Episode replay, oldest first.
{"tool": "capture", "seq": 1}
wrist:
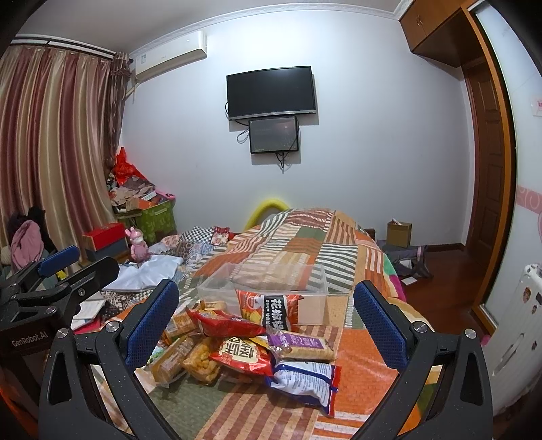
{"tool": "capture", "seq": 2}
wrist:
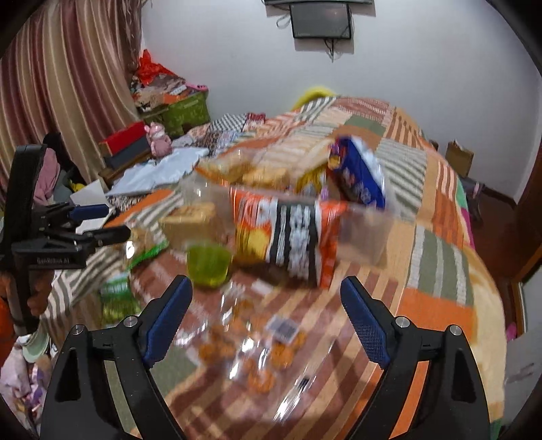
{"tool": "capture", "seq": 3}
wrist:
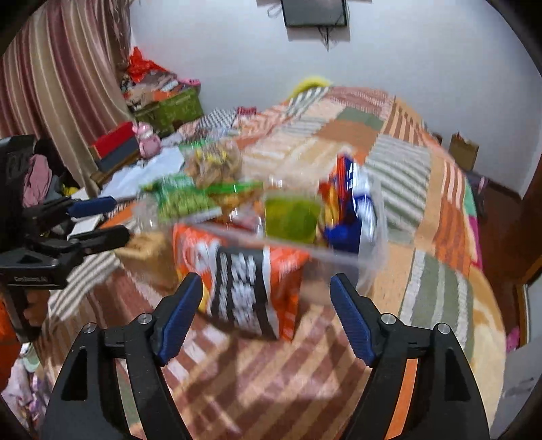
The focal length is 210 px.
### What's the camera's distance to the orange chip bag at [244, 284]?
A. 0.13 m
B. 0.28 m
A. 0.13 m

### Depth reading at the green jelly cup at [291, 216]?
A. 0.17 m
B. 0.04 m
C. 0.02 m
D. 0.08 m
A. 0.17 m

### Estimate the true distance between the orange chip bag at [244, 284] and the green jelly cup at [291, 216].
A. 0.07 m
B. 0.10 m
A. 0.07 m

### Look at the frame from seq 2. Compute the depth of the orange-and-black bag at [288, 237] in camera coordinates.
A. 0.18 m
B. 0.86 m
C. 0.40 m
A. 0.18 m

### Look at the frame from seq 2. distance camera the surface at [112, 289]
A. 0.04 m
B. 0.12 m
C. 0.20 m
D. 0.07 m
C. 0.20 m

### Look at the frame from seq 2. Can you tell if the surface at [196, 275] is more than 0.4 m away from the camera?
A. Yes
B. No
B. No

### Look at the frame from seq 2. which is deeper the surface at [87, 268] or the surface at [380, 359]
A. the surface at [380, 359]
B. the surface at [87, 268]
B. the surface at [87, 268]

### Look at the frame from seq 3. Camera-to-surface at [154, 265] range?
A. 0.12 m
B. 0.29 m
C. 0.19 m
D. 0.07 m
C. 0.19 m

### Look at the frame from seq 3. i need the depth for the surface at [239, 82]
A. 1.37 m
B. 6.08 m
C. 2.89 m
A. 1.37 m

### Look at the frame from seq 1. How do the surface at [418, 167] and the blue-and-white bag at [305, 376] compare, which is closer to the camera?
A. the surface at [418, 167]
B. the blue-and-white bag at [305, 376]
B. the blue-and-white bag at [305, 376]

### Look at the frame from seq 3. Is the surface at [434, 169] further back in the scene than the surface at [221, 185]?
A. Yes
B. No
A. Yes

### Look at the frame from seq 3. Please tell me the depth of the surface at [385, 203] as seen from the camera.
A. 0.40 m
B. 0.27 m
B. 0.27 m

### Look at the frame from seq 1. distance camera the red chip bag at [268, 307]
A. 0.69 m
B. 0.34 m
B. 0.34 m

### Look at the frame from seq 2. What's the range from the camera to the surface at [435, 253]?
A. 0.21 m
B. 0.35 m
A. 0.21 m

